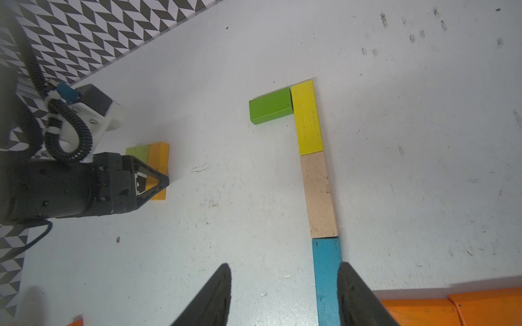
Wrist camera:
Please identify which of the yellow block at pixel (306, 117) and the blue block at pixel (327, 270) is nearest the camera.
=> The blue block is the nearer one.
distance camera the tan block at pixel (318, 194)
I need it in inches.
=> Depth: 7.9 in.
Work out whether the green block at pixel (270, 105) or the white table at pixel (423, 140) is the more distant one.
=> the green block
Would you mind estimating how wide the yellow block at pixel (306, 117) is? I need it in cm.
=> 2.8 cm wide.
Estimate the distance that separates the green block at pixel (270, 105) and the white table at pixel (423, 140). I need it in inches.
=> Looks like 6.8 in.
